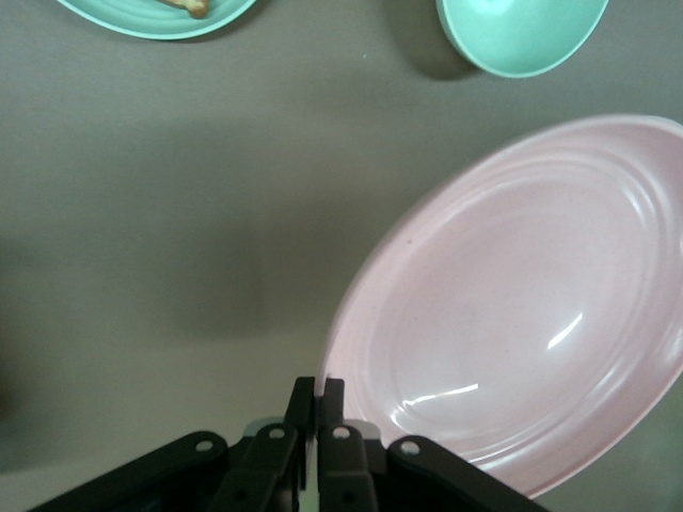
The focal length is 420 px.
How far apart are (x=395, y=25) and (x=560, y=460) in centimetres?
32.8

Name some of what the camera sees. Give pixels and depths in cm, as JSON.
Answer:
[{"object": "pink plate", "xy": [523, 309], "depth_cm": 17.2}]

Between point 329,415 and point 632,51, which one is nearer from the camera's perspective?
point 329,415

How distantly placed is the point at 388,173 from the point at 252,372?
255 millimetres

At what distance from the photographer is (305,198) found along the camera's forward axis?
1.247ft

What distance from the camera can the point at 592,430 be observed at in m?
0.213

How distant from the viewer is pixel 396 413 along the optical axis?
18.1 cm

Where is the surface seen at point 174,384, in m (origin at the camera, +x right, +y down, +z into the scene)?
(-0.181, 0.131, 0.436)

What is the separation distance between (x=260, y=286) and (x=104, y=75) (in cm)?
21.7

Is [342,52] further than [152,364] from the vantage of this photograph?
No

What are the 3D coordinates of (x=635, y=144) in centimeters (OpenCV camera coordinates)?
(10.5, -4.2, 14.8)

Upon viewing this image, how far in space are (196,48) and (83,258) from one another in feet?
0.677

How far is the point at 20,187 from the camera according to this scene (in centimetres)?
33.3

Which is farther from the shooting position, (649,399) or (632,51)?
(632,51)

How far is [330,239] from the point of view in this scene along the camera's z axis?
0.401m

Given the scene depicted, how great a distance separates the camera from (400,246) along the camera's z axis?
139mm

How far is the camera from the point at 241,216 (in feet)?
1.232

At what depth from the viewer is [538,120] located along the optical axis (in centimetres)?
38.9
